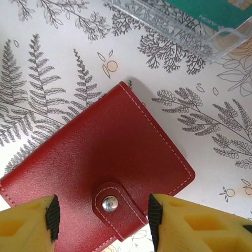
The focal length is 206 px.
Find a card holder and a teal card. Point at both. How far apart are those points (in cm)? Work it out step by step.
Card holder: pixel (89, 158), depth ≈ 12.6 cm
Teal card: pixel (216, 8), depth ≈ 11.8 cm
Gap across the image ≈ 11.5 cm
Depth gap = 12.6 − 11.8 = 0.8 cm
Total distance = √(gap across the image² + depth gap²) = √(11.5² + 0.8²) = 11.5 cm
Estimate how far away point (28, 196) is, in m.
0.129
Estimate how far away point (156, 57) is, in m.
0.138
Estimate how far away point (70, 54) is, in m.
0.140
